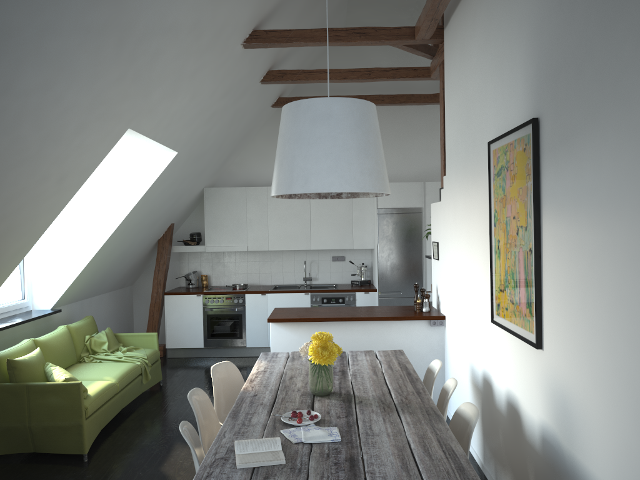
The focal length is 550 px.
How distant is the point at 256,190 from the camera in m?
7.83

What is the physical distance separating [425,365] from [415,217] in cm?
269

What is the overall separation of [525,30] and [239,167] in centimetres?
578

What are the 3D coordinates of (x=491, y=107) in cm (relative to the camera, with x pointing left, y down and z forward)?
(-113, -87, 364)

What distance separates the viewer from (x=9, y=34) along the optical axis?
8.48ft

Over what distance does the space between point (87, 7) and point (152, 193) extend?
3.26 metres

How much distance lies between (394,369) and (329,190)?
1561 mm

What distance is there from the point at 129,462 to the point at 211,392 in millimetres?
1819

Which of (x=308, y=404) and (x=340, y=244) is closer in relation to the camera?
(x=308, y=404)

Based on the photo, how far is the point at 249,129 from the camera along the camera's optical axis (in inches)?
304

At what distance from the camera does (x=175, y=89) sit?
4644mm

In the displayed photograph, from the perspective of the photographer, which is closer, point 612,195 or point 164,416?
point 612,195

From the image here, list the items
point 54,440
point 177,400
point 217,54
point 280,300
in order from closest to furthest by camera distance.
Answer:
point 54,440 → point 217,54 → point 177,400 → point 280,300

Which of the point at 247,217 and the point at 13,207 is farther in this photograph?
the point at 247,217

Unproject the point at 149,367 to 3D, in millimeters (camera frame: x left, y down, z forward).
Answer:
(1797, 1342, 5847)

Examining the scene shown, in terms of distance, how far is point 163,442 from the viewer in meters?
4.64

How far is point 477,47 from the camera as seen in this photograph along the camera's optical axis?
3.94 m

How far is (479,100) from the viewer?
3931 millimetres

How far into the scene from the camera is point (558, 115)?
259 centimetres

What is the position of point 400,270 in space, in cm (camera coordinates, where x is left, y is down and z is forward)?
(-109, 42, 751)

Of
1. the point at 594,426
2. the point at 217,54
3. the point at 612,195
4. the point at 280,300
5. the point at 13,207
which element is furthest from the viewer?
the point at 280,300

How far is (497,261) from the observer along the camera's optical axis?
11.4ft

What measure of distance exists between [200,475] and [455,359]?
3069mm
